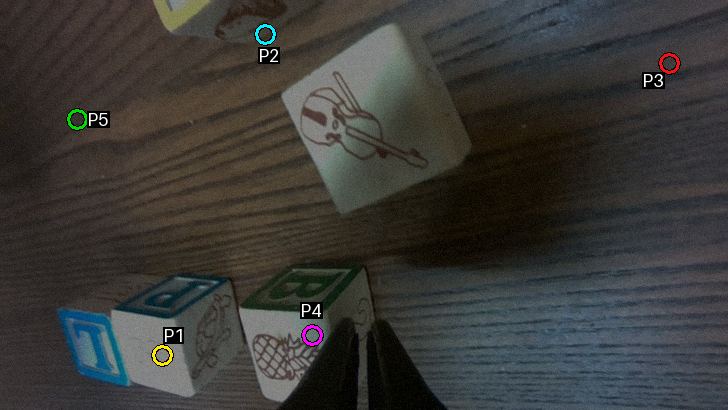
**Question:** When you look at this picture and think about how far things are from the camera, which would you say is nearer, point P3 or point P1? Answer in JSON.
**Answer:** {"answer": "point P3"}

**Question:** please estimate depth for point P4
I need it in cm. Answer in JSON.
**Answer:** {"answer_cm": 9.7}

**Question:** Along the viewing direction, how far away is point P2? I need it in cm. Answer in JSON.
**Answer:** {"answer_cm": 11.0}

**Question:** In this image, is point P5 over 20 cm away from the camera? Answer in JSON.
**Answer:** {"answer": false}

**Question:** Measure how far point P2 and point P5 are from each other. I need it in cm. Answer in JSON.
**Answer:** {"answer_cm": 9.8}

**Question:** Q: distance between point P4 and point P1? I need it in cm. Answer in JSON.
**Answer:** {"answer_cm": 6.2}

